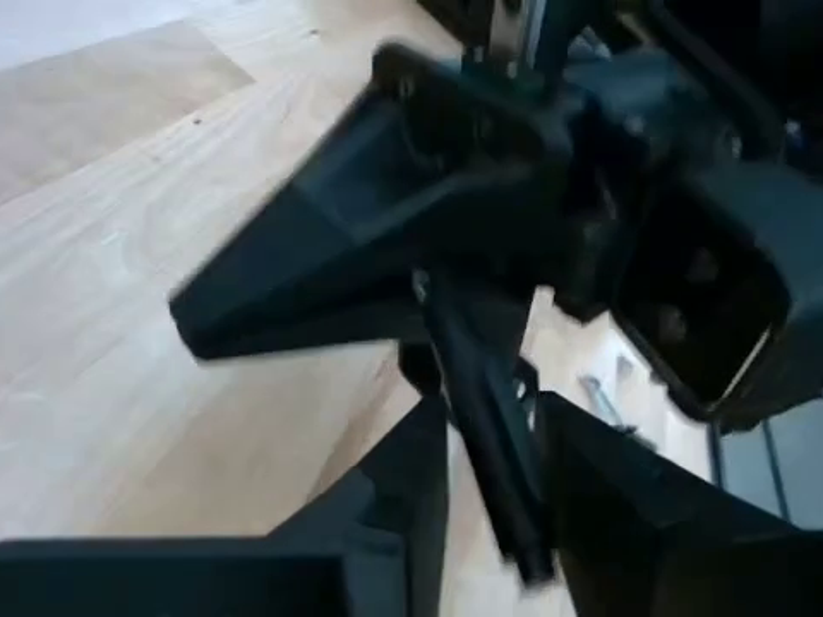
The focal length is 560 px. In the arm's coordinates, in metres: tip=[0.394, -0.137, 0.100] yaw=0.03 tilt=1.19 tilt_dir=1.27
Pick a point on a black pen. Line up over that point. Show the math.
Black pen: at (474, 377)
Where the gripper would land: (255, 552)
Error right in the picture ≈ -0.011 m (as if seen from straight overhead; perspective puts the point's pixel right of the landing spot)
Error up in the picture ≈ -0.002 m
Picture right, in the arm's axes = (cos(yaw), sin(yaw)) = (cos(0.03), sin(0.03)) = (1.000, 0.030)
Picture up, in the arm's axes = (-sin(yaw), cos(yaw)) = (-0.030, 1.000)
Move = error right × picture right + error up × picture up = -0.011 × (1.000, 0.030) + (-0.002) × (-0.030, 1.000) = (-0.011, -0.002) m
Goal = tip + move = (0.394, -0.137) + (-0.011, -0.002) = (0.383, -0.139) m
Distance to move = √((-0.011)² + (-0.002)²) = 0.011 m
Lined up to begin with (within 0.02 m)? 0.011 < 0.02, so yes
